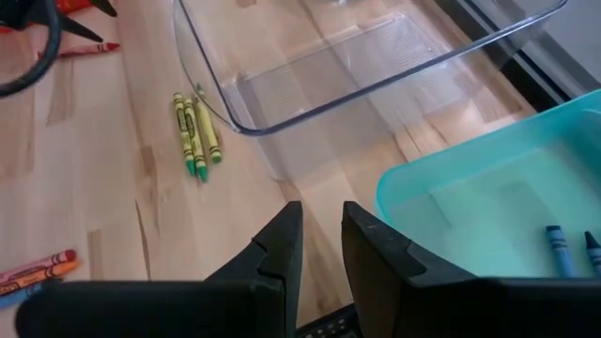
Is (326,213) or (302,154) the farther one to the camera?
(302,154)

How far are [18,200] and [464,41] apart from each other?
1.486 ft

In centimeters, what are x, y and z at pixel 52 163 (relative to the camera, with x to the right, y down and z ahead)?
(-23.2, -0.3, 28.5)

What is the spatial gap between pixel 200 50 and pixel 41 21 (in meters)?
0.134

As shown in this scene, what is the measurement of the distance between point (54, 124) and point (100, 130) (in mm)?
52

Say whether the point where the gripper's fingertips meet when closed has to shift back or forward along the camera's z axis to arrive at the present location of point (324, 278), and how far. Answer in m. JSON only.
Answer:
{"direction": "forward", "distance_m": 0.115}

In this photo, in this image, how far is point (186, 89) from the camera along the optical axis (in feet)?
1.025

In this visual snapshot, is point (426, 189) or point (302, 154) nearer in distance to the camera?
point (426, 189)

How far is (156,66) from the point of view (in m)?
0.329

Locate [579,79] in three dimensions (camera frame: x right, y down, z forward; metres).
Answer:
(0.241, -0.075, 0.259)

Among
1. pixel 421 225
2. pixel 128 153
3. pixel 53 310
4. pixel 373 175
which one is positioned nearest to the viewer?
pixel 53 310

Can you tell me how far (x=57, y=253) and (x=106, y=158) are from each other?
0.089 m

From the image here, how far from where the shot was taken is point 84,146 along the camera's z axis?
290 millimetres

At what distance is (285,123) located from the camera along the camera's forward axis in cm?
16.6

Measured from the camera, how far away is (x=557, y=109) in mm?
202

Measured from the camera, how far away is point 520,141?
0.798 ft

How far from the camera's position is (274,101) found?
297mm

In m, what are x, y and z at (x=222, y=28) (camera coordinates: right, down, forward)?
(-0.087, -0.158, 0.347)

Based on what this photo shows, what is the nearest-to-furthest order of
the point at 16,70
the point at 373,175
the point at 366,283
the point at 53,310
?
the point at 53,310 → the point at 366,283 → the point at 373,175 → the point at 16,70

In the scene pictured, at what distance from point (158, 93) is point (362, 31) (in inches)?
8.89

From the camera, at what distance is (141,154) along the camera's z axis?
282 mm

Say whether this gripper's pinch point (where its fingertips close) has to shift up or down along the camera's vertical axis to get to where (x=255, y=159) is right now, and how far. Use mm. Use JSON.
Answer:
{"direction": "up", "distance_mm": 25}

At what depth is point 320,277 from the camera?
0.738 feet

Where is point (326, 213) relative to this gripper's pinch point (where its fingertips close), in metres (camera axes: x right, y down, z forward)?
(0.012, 0.019, 0.136)

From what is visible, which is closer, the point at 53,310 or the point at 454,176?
the point at 53,310

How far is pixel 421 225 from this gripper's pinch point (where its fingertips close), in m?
0.153

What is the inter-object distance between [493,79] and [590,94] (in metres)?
0.098
